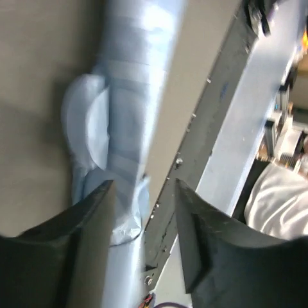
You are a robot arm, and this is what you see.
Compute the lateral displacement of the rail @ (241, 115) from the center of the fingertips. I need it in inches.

Right 8.2 inches

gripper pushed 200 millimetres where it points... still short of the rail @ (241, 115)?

Yes

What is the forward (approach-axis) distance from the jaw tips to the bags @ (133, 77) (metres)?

0.057 metres

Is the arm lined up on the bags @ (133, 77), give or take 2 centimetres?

No

